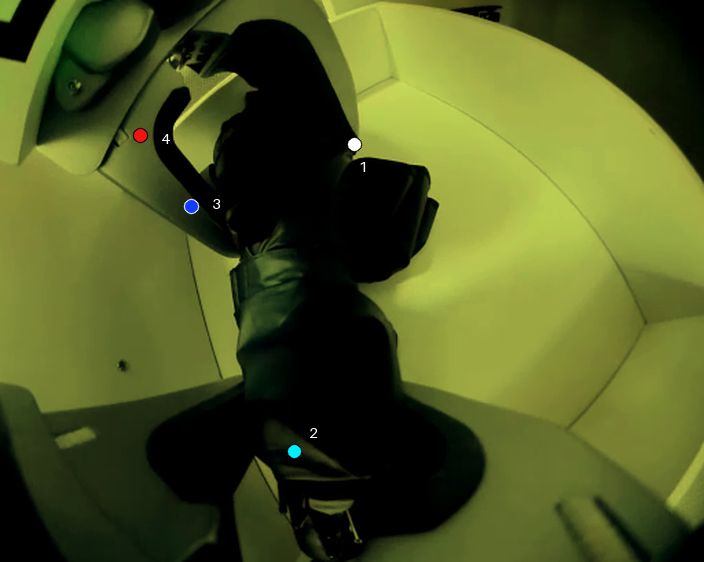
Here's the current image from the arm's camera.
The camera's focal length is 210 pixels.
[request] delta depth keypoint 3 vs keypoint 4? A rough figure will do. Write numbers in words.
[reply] four centimetres
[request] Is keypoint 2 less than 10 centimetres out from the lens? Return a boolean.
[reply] true
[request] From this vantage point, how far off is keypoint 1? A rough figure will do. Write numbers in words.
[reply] thirteen centimetres
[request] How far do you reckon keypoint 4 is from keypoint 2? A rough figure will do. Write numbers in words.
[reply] fourteen centimetres
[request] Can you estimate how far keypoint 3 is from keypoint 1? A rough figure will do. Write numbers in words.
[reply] eleven centimetres
